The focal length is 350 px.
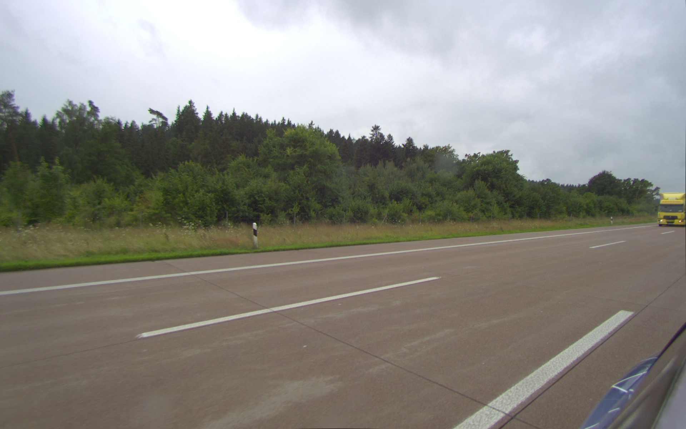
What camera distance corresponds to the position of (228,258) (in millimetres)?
10728

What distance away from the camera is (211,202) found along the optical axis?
24.8 m

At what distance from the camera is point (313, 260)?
10.5 m

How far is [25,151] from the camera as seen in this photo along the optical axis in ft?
192

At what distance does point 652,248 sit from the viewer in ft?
47.5

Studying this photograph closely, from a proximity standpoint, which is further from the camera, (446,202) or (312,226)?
(446,202)

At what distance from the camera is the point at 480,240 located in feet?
60.2

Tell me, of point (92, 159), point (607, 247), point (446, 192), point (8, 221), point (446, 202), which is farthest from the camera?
point (92, 159)

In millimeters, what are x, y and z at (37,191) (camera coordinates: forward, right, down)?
(24437, -20719, -1250)

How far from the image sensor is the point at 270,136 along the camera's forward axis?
3993 centimetres

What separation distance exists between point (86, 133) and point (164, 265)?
66.8m

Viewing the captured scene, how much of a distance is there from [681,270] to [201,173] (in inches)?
1100

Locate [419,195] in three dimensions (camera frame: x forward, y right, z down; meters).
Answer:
(44.15, 10.10, -1.79)

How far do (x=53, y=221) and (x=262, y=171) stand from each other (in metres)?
20.3

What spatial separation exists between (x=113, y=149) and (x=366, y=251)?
70046mm

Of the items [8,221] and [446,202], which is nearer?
[8,221]

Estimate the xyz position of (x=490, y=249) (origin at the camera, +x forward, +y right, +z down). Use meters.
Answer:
(13.82, 5.92, 1.48)

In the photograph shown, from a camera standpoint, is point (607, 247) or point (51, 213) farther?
point (51, 213)

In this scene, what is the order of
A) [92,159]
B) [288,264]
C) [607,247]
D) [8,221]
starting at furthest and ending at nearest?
[92,159]
[8,221]
[607,247]
[288,264]

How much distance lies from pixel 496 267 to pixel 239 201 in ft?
72.7

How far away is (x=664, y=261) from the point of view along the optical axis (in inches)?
431

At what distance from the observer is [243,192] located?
2898 centimetres

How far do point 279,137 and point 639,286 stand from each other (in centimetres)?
3501
